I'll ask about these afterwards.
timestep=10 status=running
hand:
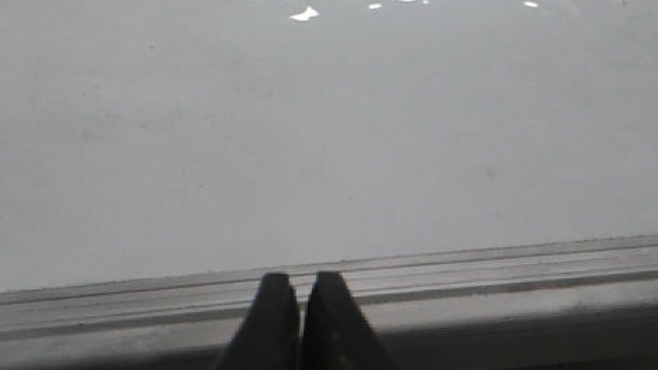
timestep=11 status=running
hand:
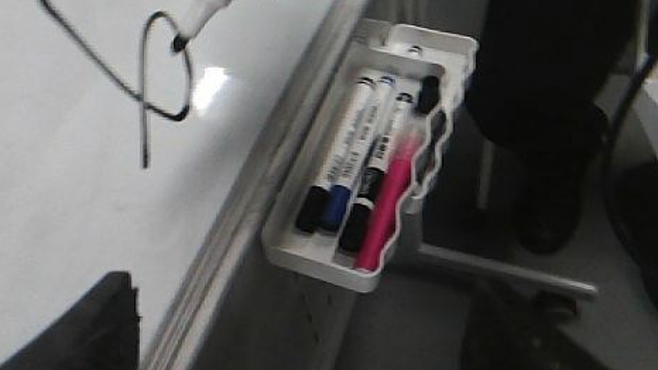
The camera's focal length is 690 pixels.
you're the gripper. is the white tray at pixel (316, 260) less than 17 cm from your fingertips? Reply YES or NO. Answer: NO
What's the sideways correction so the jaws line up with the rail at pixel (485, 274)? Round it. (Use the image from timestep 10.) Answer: 5 cm right
